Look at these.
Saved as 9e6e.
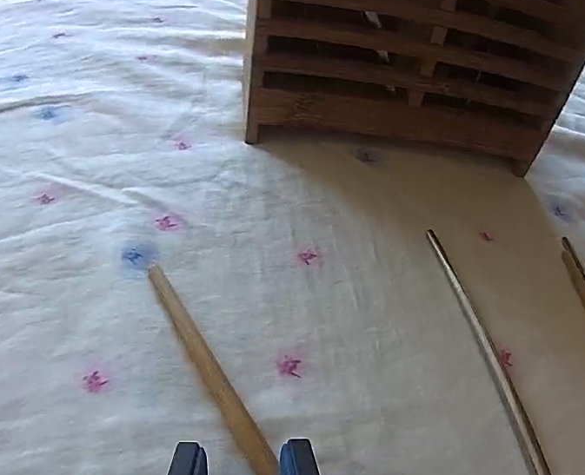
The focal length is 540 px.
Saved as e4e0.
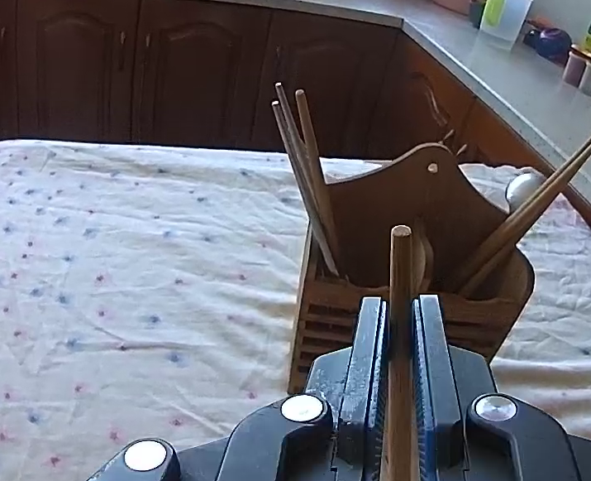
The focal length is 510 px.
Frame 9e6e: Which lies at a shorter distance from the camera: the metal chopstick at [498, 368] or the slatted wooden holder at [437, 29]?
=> the metal chopstick
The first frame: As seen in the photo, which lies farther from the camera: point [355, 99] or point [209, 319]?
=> point [355, 99]
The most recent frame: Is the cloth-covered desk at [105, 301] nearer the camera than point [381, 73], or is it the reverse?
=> the cloth-covered desk at [105, 301]
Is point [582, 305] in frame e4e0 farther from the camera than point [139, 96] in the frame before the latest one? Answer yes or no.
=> yes
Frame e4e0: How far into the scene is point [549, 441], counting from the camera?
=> approximately 2.8 in
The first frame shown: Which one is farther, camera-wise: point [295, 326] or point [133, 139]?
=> point [133, 139]
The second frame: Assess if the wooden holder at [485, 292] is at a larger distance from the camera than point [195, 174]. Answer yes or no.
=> no
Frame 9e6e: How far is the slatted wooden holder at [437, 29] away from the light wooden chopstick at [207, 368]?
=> approximately 6.0 in
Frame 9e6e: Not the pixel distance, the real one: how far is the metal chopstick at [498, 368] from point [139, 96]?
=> approximately 7.4 in
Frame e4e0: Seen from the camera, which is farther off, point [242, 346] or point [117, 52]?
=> point [117, 52]
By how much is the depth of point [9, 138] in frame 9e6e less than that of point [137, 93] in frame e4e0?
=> 43.7 in
